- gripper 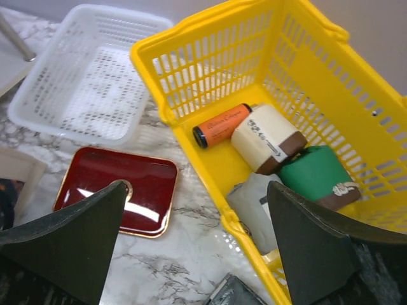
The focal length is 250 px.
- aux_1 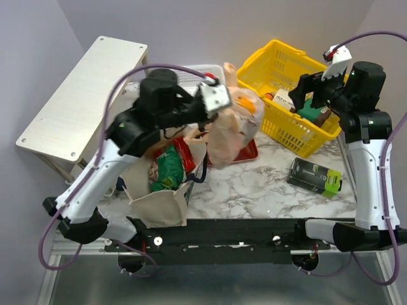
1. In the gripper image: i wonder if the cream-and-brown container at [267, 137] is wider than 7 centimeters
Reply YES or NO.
YES.
